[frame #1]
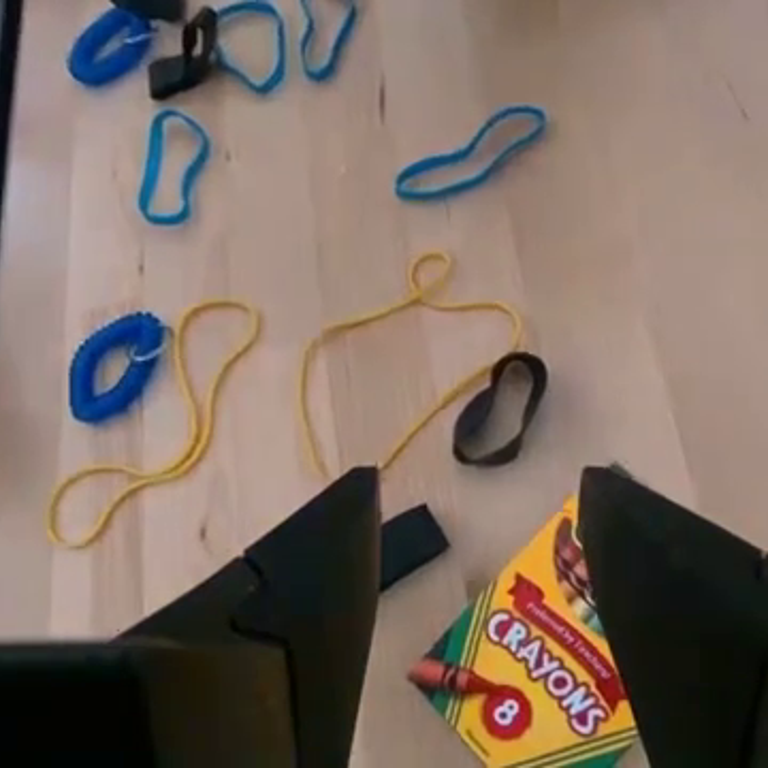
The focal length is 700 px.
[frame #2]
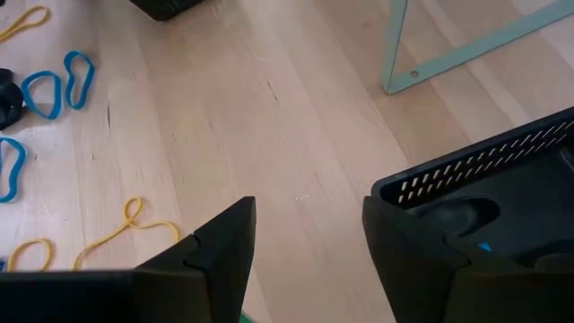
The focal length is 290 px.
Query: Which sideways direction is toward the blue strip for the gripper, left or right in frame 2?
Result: Left.
